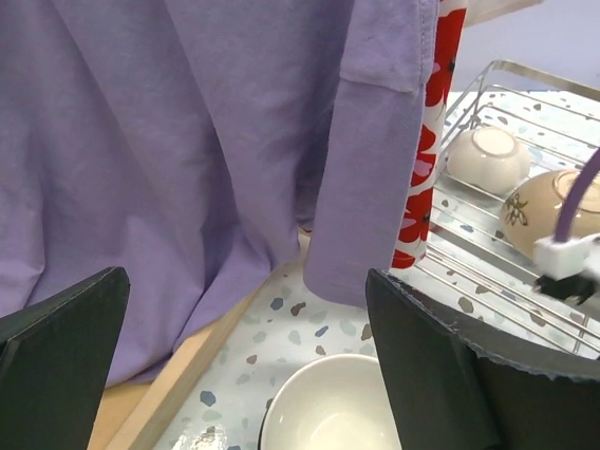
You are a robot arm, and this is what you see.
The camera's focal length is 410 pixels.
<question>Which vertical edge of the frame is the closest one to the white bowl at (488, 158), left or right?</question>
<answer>right</answer>
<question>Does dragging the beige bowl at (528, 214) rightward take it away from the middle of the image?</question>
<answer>yes</answer>
